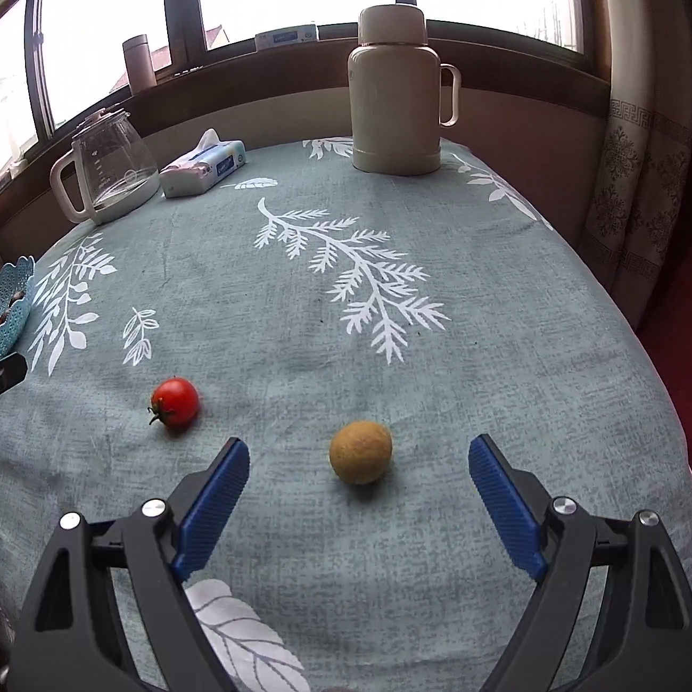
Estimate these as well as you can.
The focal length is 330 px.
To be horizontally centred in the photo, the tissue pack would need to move right.
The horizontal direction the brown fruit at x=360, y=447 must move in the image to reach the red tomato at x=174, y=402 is left.
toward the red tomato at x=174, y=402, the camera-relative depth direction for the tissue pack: closer
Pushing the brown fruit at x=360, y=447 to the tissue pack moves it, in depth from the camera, farther
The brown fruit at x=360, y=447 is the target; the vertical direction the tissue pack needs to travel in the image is down.
